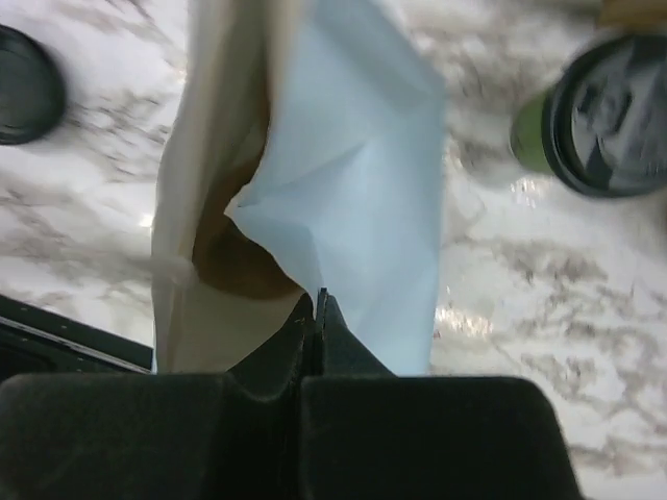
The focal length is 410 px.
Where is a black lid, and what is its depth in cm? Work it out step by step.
Pixel: (33, 98)
Endpoints: (33, 41), (33, 140)
Span in the image = 140 - 41 = 99 px
True span ≈ 7.6 cm
Depth = focal length × true span / span in the image = 410 × 7.6 / 99 = 31.5 cm
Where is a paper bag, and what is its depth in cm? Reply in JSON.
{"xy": [251, 54], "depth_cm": 18.5}
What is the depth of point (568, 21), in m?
0.31
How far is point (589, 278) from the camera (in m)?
0.35
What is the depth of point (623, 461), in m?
0.38
